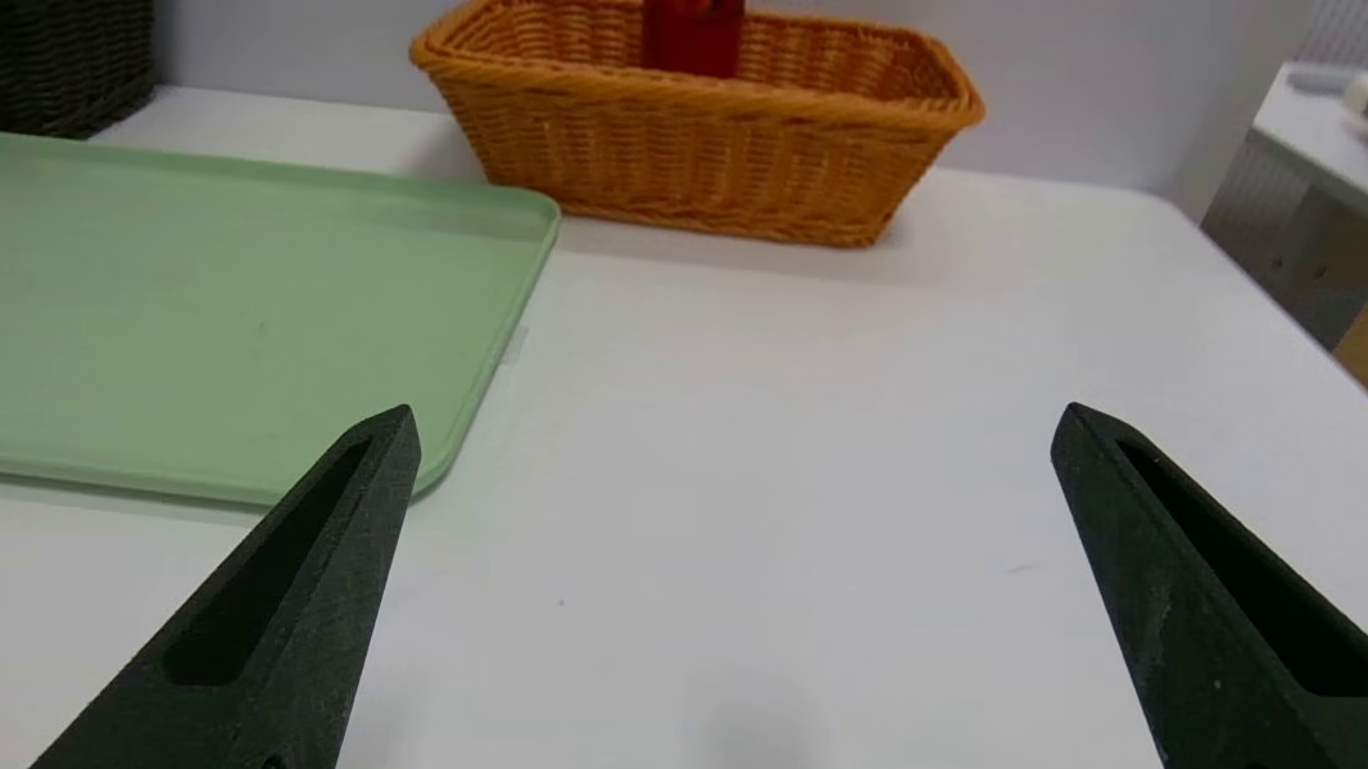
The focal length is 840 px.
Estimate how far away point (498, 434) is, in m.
0.314
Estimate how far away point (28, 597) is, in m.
0.237
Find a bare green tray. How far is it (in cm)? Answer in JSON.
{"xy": [132, 319], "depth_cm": 35.1}
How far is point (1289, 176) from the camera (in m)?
0.934
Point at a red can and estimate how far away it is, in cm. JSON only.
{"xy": [709, 55], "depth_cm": 45.3}
